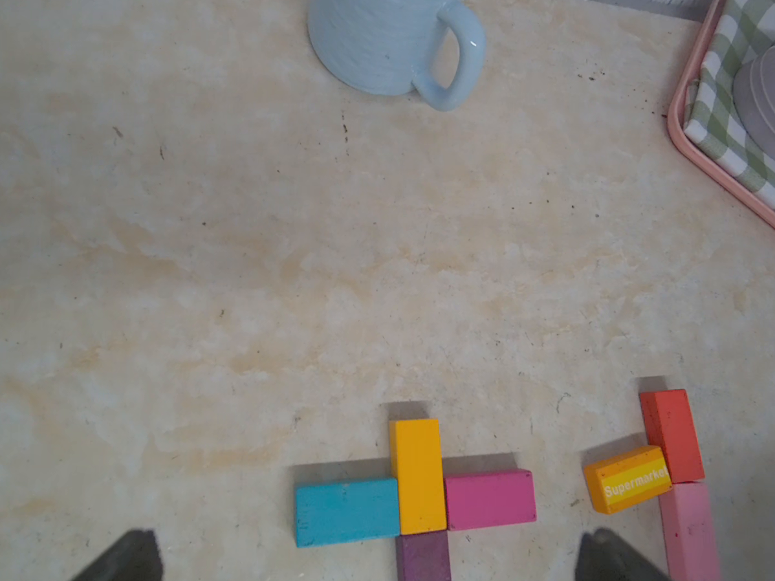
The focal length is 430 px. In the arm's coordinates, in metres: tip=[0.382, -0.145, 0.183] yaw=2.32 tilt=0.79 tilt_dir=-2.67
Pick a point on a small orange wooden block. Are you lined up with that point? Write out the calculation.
Small orange wooden block: at (627, 479)
Spot straight below the gripper: (276, 468)
Gap right in the picture ≈ 0.232 m
Gap up in the picture ≈ -0.012 m
Picture right, in the arm's axes = (cos(yaw), sin(yaw)) = (cos(2.32), sin(2.32)) = (-0.681, 0.732)
Picture up, in the arm's axes = (-sin(yaw), cos(yaw)) = (-0.732, -0.681)
Move = gap right × picture right + gap up × picture up = 0.232 × (-0.681, 0.732) + (-0.012) × (-0.732, -0.681) = (-0.149, 0.178) m
Goal = tip + move = (0.382, -0.145) + (-0.149, 0.178) = (0.233, 0.033) m
Distance to move = √((-0.149)² + 0.178²) = 0.232 m
Lined up (within 0.02 m)? 0.232 ≥ 0.02, so no
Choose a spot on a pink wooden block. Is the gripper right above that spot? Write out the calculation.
Pink wooden block: at (485, 498)
Spot straight below the gripper: (276, 468)
Gap right in the picture ≈ 0.125 m
Gap up in the picture ≈ -0.018 m
Picture right, in the arm's axes = (cos(yaw), sin(yaw)) = (cos(2.32), sin(2.32)) = (-0.681, 0.732)
Picture up, in the arm's axes = (-sin(yaw), cos(yaw)) = (-0.732, -0.681)
Move = gap right × picture right + gap up × picture up = 0.125 × (-0.681, 0.732) + (-0.018) × (-0.732, -0.681) = (-0.072, 0.104) m
Goal = tip + move = (0.382, -0.145) + (-0.072, 0.104) = (0.310, -0.041) m
Distance to move = √((-0.072)² + 0.104²) = 0.126 m
Lined up (within 0.02 m)? 0.126 ≥ 0.02, so no
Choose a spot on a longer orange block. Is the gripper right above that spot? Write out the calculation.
Longer orange block: at (412, 433)
Spot straight below the gripper: (276, 468)
Gap right in the picture ≈ 0.080 m
Gap up in the picture ≈ 0.017 m
Picture right, in the arm's axes = (cos(yaw), sin(yaw)) = (cos(2.32), sin(2.32)) = (-0.681, 0.732)
Picture up, in the arm's axes = (-sin(yaw), cos(yaw)) = (-0.732, -0.681)
Move = gap right × picture right + gap up × picture up = 0.080 × (-0.681, 0.732) + 0.017 × (-0.732, -0.681) = (-0.067, 0.047) m
Goal = tip + move = (0.382, -0.145) + (-0.067, 0.047) = (0.315, -0.098) m
Distance to move = √((-0.067)² + 0.047²) = 0.082 m
Lined up (within 0.02 m)? 0.082 ≥ 0.02, so no
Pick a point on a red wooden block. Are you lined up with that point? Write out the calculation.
Red wooden block: at (666, 407)
Spot straight below the gripper: (276, 468)
Gap right in the picture ≈ 0.273 m
Gap up in the picture ≈ 0.033 m
Picture right, in the arm's axes = (cos(yaw), sin(yaw)) = (cos(2.32), sin(2.32)) = (-0.681, 0.732)
Picture up, in the arm's axes = (-sin(yaw), cos(yaw)) = (-0.732, -0.681)
Move = gap right × picture right + gap up × picture up = 0.273 × (-0.681, 0.732) + 0.033 × (-0.732, -0.681) = (-0.210, 0.177) m
Goal = tip + move = (0.382, -0.145) + (-0.210, 0.177) = (0.172, 0.032) m
Distance to move = √((-0.210)² + 0.177²) = 0.275 m
Lined up (within 0.02 m)? 0.275 ≥ 0.02, so no
